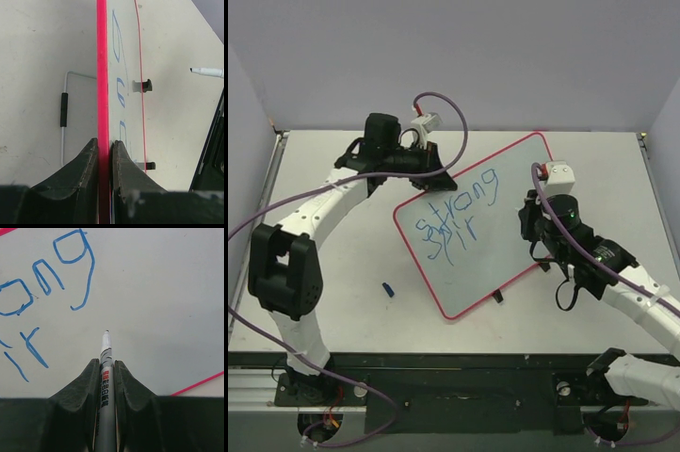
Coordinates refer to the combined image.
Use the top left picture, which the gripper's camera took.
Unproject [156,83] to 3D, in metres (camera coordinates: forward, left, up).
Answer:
(0.488, -0.093, 0.060)

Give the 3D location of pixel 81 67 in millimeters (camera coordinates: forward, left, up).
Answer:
(395, 51, 74)

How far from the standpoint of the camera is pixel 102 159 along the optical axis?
12.0 centimetres

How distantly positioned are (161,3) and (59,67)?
0.327m

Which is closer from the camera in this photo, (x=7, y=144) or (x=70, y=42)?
(x=7, y=144)

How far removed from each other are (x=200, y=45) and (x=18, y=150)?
51.6 centimetres

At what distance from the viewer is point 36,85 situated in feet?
1.135

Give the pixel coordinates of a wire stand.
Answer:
(64, 109)

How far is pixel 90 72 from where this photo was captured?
15.87 inches

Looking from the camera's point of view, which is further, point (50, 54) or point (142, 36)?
point (142, 36)

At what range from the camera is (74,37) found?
15.68 inches

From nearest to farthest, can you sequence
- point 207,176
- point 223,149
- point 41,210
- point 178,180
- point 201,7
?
1. point 41,210
2. point 178,180
3. point 207,176
4. point 223,149
5. point 201,7

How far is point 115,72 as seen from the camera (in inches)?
6.58

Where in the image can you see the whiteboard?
(127, 35)

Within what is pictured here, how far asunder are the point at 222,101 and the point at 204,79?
87 mm

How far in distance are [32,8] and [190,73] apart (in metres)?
0.375

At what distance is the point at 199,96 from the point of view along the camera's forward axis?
565 millimetres

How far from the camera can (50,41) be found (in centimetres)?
37.2

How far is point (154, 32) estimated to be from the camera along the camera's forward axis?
0.517 m
